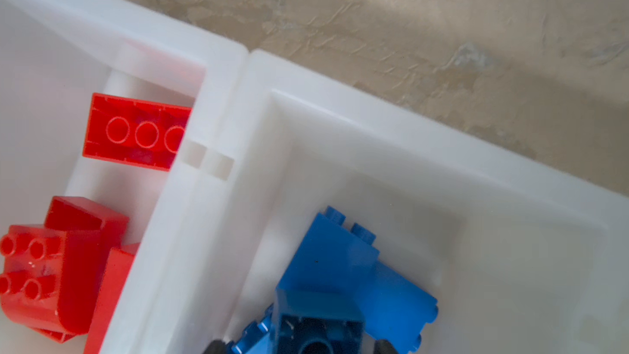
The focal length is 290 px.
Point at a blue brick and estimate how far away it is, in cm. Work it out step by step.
Position in the image: (317, 327)
Endpoints: (272, 344), (359, 351)
Span in the image = sqrt((359 - 272)^2 + (351 - 344)^2) = 87 px
Real span ≈ 3.1 cm
Depth = focal length * real span / span in the image = 290 * 3.1 / 87 = 10.3 cm
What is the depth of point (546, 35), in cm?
15.7
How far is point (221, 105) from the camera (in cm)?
8.9
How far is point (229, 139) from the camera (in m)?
0.09
